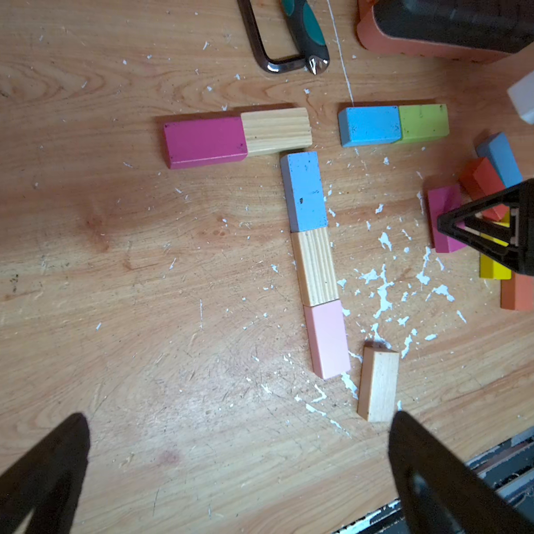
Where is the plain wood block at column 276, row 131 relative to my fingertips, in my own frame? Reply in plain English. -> To land the fingertips on the plain wood block at column 276, row 131, translate the gripper 0.030m right, 0.065m up and 0.197m forward.
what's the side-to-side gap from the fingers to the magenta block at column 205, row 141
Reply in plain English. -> The off-center distance of the magenta block at column 205, row 141 from the gripper centerline is 0.025m left.
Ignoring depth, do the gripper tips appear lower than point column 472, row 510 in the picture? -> No.
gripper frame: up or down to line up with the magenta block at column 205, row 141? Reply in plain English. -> To aim directly at the magenta block at column 205, row 141, the end effector must shift, in its own frame, up.
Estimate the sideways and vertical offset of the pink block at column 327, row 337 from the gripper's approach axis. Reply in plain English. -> The in-plane displacement from the gripper axis to the pink block at column 327, row 337 amounts to 0.076m right and 0.084m down.
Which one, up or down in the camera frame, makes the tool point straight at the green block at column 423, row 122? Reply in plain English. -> As shown by the wrist cam, the gripper reaches the green block at column 423, row 122 in aim by moving up.
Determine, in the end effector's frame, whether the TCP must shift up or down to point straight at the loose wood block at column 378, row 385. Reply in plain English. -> For pointing at the loose wood block at column 378, row 385, the required vertical shift in the gripper's own frame is down.
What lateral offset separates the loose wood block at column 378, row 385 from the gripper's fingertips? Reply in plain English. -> Measured left/right from the fingertips, the loose wood block at column 378, row 385 sits 0.126m right.
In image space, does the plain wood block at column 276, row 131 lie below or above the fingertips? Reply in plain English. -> The plain wood block at column 276, row 131 appears above the fingertips in the picture.
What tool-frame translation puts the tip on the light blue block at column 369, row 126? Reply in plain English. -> Relative to the jaws and in their own frame, the light blue block at column 369, row 126 is 0.117m right, 0.066m up and 0.228m forward.
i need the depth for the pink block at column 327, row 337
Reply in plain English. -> The depth of the pink block at column 327, row 337 is 0.255m.
